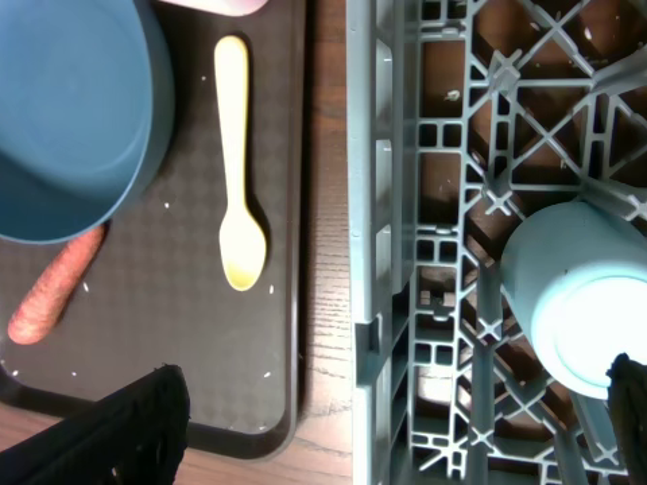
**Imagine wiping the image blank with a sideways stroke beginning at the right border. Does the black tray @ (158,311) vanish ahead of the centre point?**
no

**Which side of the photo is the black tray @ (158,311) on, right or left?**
left

